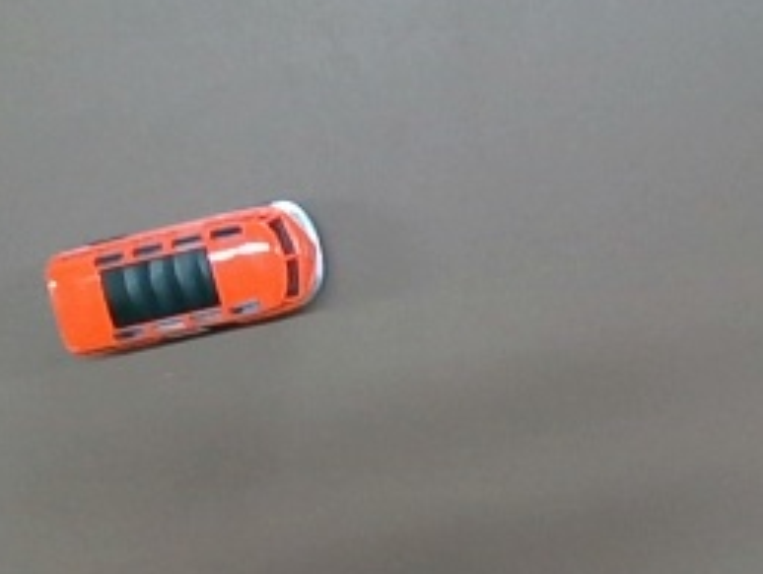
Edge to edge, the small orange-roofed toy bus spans 5.0 cm.
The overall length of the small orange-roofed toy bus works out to 12.4 cm.
